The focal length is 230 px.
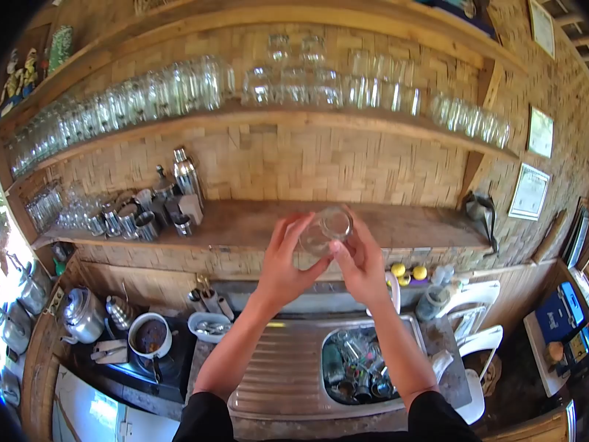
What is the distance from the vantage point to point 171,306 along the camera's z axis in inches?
36.58

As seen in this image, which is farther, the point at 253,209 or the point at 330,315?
the point at 330,315

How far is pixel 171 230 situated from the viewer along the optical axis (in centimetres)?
57.9

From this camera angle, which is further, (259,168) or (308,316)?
(308,316)

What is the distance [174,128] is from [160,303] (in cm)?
81.7

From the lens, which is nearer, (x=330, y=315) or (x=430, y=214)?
(x=430, y=214)

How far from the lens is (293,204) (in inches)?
26.73

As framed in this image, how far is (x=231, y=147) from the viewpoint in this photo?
610 mm

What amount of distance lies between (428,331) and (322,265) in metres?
0.710

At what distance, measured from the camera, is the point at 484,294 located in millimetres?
832

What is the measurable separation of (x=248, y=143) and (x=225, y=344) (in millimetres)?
510

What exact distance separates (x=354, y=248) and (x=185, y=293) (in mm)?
821

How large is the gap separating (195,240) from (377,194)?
55.0 centimetres

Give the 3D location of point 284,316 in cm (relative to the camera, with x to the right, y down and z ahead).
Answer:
(-4.3, 37.4, 83.9)

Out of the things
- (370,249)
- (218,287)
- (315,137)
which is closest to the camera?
(370,249)

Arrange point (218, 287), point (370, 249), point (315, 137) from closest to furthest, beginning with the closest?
1. point (370, 249)
2. point (315, 137)
3. point (218, 287)

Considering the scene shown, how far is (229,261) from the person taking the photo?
81.8 centimetres

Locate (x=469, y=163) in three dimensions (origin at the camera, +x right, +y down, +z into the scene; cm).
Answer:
(59.4, -20.6, 58.6)

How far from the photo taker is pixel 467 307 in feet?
2.906

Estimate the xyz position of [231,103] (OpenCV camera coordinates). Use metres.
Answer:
(-0.152, -0.281, 0.473)

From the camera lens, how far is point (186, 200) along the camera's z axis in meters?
0.558

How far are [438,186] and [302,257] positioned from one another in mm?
559

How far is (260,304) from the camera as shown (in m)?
0.323
